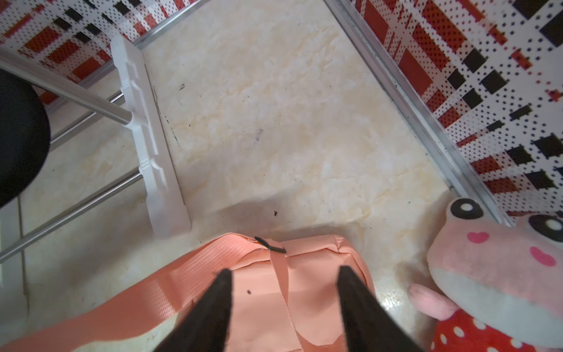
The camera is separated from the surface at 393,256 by 26.2cm.
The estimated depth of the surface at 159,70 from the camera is 40.8cm.
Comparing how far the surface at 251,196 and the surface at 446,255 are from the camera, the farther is the surface at 251,196.
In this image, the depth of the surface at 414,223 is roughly 26.4cm.
